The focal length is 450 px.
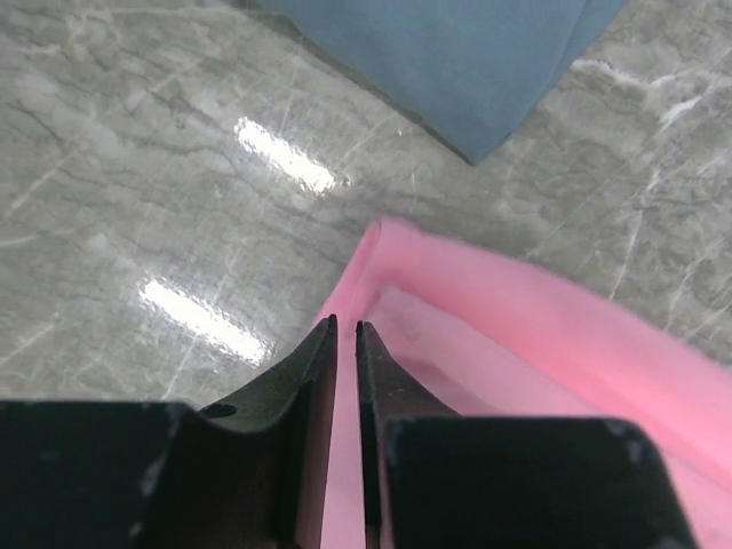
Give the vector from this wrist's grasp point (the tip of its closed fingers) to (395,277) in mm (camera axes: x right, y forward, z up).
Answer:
(20, 52, 18)

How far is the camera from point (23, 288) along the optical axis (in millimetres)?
198

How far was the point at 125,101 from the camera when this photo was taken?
0.19m

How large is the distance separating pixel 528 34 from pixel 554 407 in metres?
0.16

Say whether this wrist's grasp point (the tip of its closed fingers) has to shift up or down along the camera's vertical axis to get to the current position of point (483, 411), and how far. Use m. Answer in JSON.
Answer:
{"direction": "down", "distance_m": 0.045}

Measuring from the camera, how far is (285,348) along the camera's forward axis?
0.21m

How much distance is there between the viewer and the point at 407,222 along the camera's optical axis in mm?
205

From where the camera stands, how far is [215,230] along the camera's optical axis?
0.20 m

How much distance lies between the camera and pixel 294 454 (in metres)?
0.08

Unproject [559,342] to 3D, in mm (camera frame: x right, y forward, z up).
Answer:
(90, 204, -30)

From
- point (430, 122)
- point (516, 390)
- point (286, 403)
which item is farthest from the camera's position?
point (516, 390)

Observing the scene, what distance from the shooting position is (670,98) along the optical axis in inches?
8.02

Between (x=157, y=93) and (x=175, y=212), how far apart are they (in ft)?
0.17

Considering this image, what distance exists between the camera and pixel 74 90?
0.19m

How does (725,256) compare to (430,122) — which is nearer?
(430,122)

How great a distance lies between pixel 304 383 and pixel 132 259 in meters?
0.14

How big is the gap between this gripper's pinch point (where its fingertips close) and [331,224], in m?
0.07

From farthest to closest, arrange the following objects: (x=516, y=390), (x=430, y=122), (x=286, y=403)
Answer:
(x=516, y=390) > (x=430, y=122) > (x=286, y=403)

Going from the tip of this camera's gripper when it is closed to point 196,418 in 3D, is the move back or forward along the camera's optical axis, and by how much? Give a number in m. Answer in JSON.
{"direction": "back", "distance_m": 0.110}

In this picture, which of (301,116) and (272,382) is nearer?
(272,382)

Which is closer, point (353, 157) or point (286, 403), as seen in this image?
point (286, 403)

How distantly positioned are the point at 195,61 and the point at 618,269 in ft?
0.70

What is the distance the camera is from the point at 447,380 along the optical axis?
208 millimetres

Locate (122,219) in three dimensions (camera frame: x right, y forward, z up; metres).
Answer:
(-0.107, 0.196, 0.026)

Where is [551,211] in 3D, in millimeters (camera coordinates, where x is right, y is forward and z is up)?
(87, 208, 31)

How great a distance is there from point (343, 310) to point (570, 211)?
11.5 cm

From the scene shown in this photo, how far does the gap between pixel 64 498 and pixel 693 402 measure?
10.09 inches
